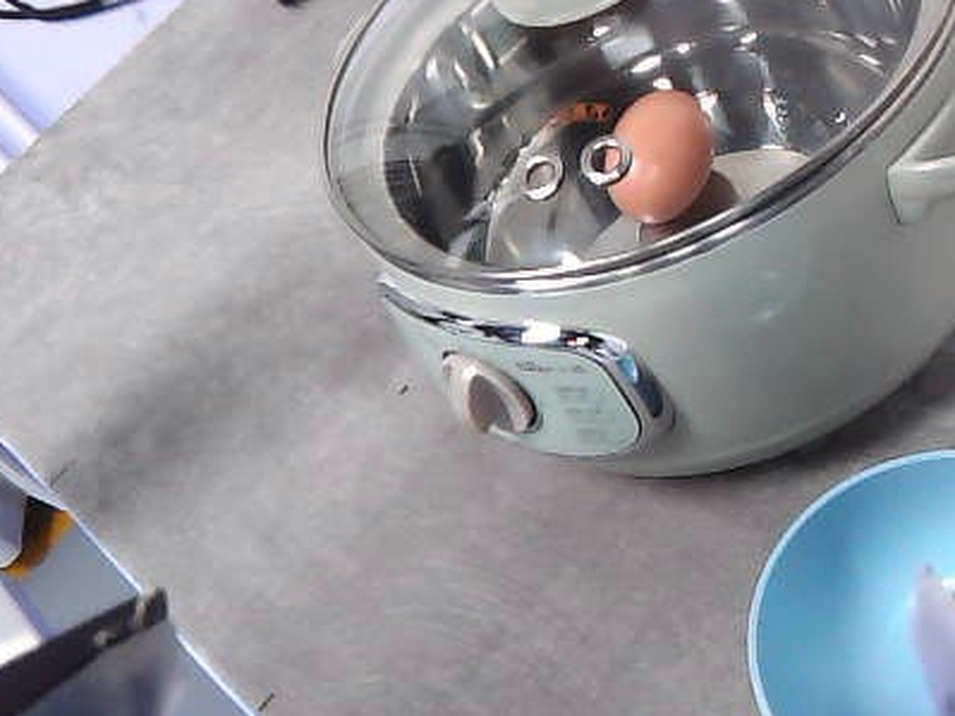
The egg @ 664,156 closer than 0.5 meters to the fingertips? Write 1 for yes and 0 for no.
1
